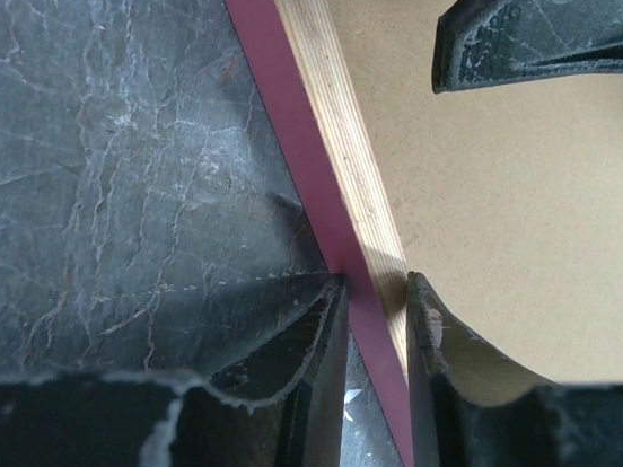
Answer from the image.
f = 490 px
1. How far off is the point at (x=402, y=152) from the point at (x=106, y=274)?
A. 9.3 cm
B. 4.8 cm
A. 9.3 cm
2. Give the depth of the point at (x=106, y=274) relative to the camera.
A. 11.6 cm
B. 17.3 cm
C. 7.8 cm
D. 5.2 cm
A. 11.6 cm
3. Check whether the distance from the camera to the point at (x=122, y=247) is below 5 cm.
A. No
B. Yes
A. No
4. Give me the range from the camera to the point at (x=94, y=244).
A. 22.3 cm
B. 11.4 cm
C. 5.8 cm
B. 11.4 cm
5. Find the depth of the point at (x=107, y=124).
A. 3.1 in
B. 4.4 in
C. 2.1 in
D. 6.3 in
B. 4.4 in
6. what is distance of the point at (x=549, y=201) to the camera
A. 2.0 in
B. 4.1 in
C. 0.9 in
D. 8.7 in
D. 8.7 in
